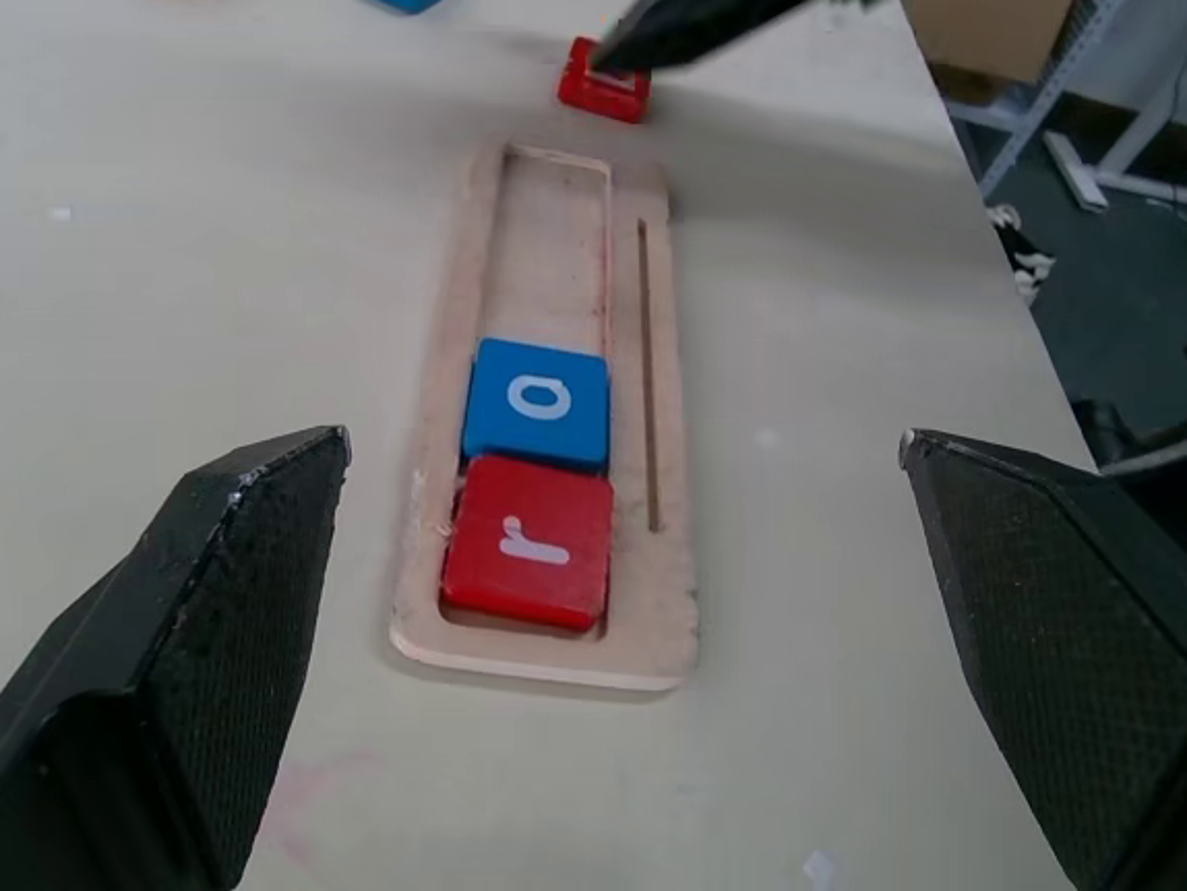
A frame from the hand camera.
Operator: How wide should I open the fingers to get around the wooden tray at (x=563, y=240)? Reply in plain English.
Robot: My estimate is 2 inches.
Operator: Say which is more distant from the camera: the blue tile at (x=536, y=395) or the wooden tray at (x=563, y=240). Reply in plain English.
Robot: the wooden tray
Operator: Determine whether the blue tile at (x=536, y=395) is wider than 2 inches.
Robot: no
